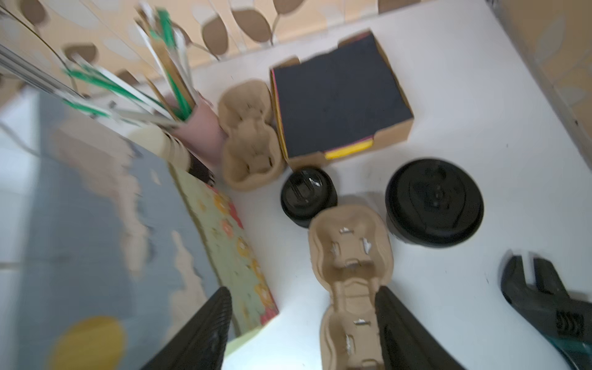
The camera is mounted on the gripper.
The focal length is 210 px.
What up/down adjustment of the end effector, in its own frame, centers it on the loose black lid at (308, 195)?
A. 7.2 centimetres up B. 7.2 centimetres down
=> B. 7.2 centimetres down
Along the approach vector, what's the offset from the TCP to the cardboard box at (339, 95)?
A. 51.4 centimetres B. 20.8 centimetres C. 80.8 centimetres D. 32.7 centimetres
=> D. 32.7 centimetres
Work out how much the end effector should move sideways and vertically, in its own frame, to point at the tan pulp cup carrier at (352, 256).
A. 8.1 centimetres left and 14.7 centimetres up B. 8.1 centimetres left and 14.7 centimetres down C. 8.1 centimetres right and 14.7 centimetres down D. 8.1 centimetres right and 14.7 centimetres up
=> C. 8.1 centimetres right and 14.7 centimetres down
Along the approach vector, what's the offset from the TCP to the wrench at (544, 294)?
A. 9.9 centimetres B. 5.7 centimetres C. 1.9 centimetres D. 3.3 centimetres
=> A. 9.9 centimetres
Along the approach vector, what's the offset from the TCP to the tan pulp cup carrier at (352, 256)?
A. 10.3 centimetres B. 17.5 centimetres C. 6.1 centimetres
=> B. 17.5 centimetres
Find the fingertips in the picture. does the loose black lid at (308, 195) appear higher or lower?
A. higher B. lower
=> A. higher
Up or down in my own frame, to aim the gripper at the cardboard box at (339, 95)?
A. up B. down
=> A. up
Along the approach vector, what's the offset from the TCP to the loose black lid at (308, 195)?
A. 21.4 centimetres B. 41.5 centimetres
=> A. 21.4 centimetres
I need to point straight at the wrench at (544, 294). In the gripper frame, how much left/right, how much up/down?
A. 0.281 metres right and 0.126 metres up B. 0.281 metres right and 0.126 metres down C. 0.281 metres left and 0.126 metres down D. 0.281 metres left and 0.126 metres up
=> B. 0.281 metres right and 0.126 metres down
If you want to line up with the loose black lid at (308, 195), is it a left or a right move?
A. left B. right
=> B. right
